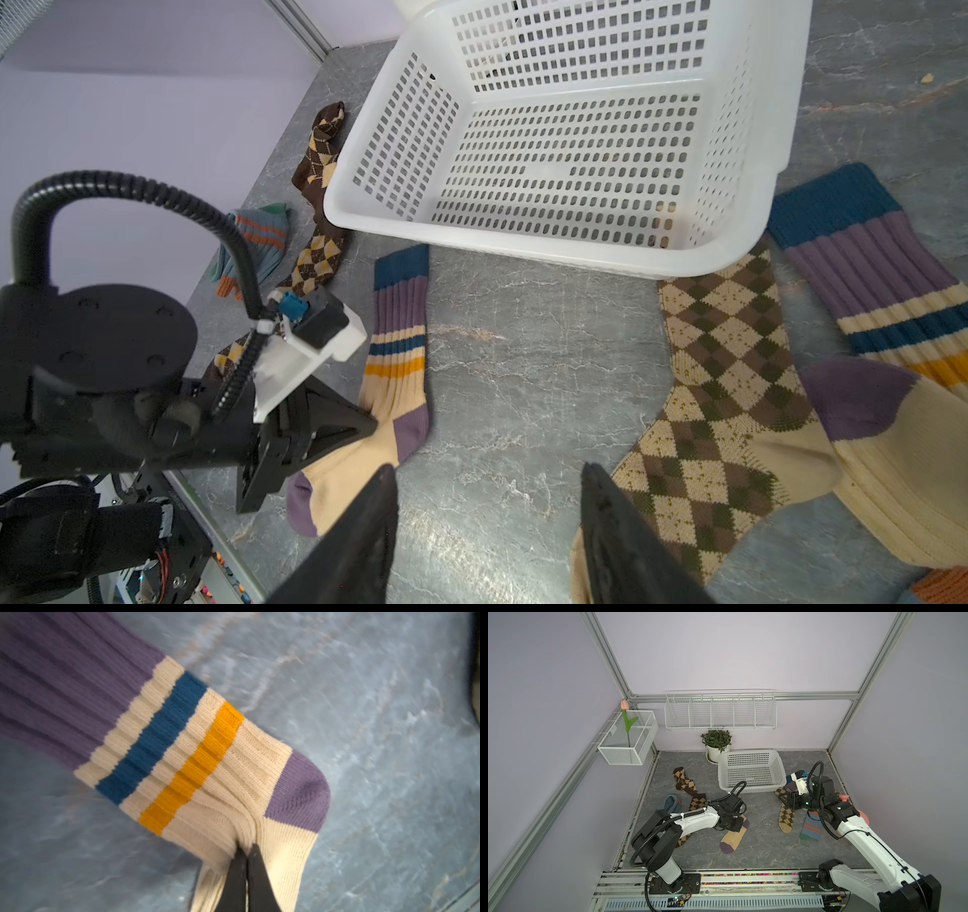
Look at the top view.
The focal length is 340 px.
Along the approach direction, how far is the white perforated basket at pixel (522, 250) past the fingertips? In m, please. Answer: 0.148 m
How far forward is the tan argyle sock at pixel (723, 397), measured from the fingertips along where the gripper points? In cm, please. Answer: 11.4 cm
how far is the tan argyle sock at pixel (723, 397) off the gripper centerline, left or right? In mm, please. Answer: right: 157 mm
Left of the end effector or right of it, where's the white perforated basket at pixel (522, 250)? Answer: right
